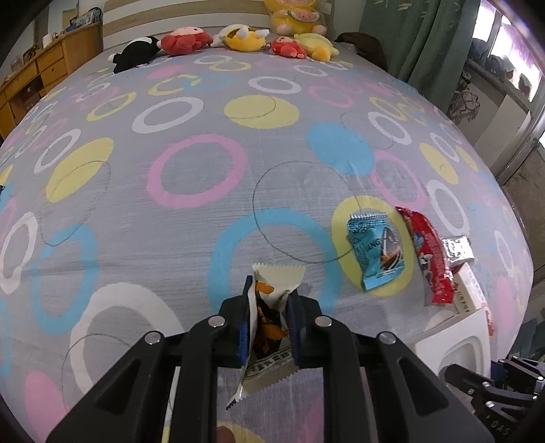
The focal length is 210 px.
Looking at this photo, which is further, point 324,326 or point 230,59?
point 230,59

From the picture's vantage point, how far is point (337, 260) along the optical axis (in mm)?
158

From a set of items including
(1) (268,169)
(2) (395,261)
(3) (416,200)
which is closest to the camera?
(2) (395,261)

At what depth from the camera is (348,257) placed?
16.1cm

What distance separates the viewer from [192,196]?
16.9cm

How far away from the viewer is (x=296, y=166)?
208 millimetres

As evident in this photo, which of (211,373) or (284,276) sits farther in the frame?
(284,276)

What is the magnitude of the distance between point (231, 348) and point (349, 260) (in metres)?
0.125

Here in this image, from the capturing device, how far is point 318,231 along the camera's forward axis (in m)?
0.170

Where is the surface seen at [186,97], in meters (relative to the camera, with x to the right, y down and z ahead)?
(-0.134, -0.211, 0.269)

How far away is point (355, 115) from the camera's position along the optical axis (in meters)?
0.312

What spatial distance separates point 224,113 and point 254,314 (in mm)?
256

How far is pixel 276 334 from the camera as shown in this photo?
9.4 cm

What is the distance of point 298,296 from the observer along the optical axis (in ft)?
0.312

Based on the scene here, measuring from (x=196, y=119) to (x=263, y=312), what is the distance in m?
0.246

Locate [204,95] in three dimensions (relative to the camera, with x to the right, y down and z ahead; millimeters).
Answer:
(-106, -218, 278)

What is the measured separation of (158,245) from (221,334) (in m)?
0.102

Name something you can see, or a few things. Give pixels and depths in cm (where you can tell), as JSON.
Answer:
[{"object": "blue packet", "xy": [376, 252], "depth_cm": 14.1}, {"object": "cream snack wrapper", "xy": [278, 283], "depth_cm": 10.5}, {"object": "wooden dresser", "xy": [31, 78]}]
